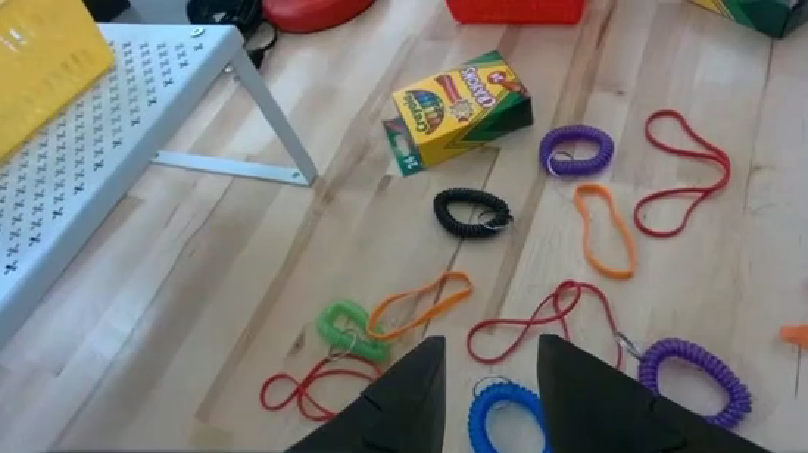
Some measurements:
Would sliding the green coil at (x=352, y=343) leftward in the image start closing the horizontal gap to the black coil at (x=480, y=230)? no
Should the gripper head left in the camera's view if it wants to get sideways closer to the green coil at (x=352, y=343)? yes
